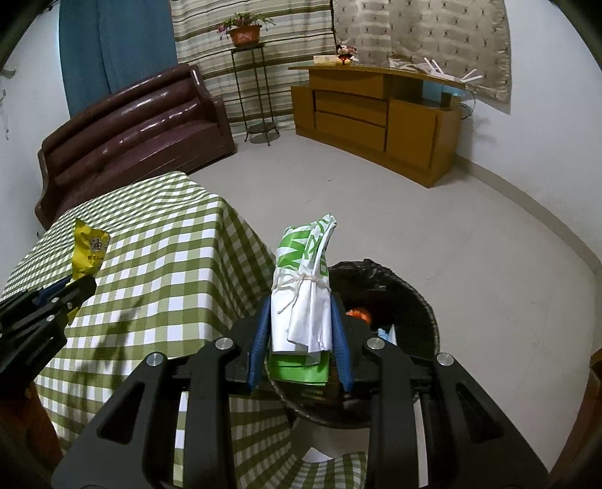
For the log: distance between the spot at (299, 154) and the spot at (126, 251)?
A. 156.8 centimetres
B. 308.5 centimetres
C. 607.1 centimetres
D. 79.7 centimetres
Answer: A
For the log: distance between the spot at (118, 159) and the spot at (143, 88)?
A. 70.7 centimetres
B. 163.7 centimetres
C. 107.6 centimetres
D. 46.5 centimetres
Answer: A
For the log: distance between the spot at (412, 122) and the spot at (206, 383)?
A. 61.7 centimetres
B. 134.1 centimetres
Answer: B
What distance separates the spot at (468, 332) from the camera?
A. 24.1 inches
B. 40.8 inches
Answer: A
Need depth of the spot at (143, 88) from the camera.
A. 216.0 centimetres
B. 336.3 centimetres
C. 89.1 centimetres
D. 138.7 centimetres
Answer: D
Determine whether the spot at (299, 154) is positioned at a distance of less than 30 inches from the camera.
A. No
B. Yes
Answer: A
